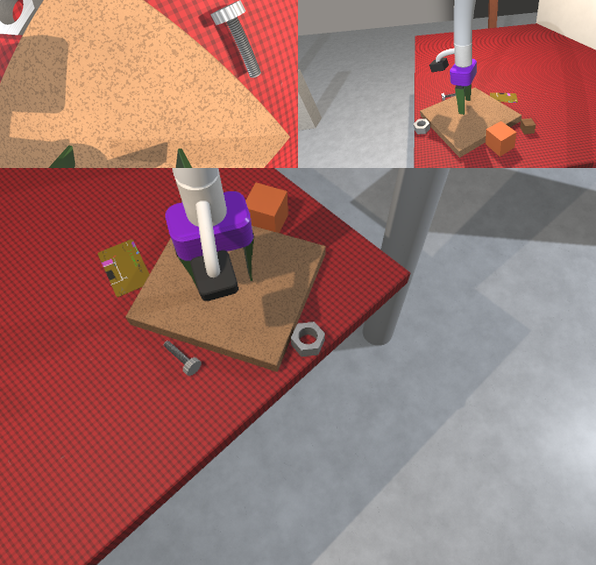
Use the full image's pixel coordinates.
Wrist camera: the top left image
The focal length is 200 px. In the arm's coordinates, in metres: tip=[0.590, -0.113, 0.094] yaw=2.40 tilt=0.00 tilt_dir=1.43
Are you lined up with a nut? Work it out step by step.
Nut: pixel (7, 4)
Going straight down, the gripper lands at: (125, 148)
Gap right in the picture ≈ -0.094 m
Gap up in the picture ≈ 0.106 m
Picture right, in the arm's axes = (cos(yaw), sin(yaw)) = (cos(2.40), sin(2.40)) = (-0.737, 0.675)
Picture up, in the arm's axes = (-sin(yaw), cos(yaw)) = (-0.675, -0.737)
Move = gap right · picture right + gap up · picture up = -0.094 · (-0.737, 0.675) + 0.106 · (-0.675, -0.737) = (-0.002, -0.142) m
Target = tip + move = (0.590, -0.113) + (-0.002, -0.142) = (0.588, -0.255) m
Length of the move = √((-0.002)² + (-0.142)²) = 0.142 m
Lined up (within 0.02 m)? 0.142 ≥ 0.02, so no
